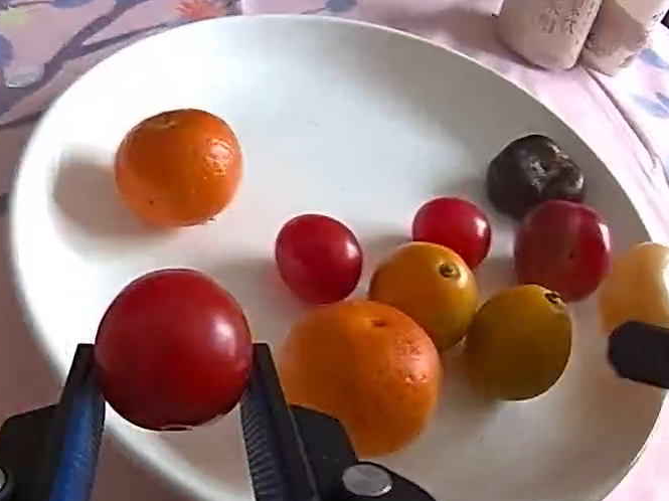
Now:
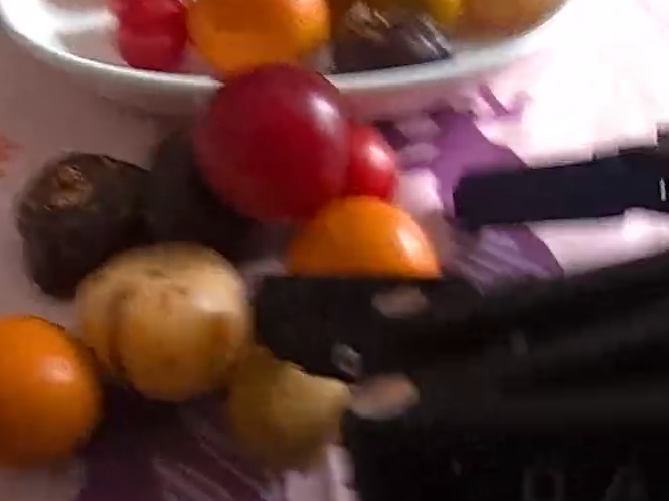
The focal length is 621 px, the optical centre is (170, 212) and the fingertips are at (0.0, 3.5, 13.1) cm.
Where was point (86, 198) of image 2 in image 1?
out of view
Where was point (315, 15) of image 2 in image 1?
[430, 395]
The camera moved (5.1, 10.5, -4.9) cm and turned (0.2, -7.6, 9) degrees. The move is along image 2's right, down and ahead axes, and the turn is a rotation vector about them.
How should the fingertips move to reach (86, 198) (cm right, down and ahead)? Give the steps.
Match in image 1: out of view, so can't triangulate
Depth ≈ 17.1 cm
Right of the camera = (x - centre x) * depth / focal length = (86 - 170) * 17.1 / 621 = -2.3 cm
Down from the camera = (y - centre y) * depth / focal length = (198 - 212) * 17.1 / 621 = -0.4 cm
From the fingertips = (right, down, depth) - fingertips = (-2.3, -0.4, 17.1) - (0.0, 3.5, 13.1) = (-2.3, -3.9, 4.0) cm
Is that point where the fingertips would close? no
